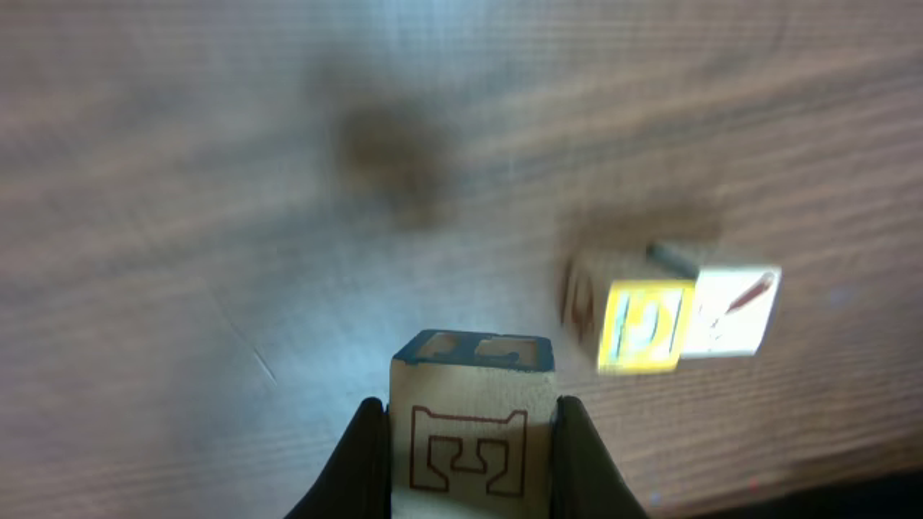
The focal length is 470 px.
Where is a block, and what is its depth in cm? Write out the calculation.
Location: (472, 379)
Opposite edges: (391, 423), (550, 423)
Span in the image = 550 - 391 = 159 px
True span: about 3.0 cm
Distance = focal length * true span / span in the image = 470 * 3.0 / 159 = 8.9 cm
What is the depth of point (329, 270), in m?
0.157
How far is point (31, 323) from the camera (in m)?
0.146
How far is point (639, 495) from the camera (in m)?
0.218
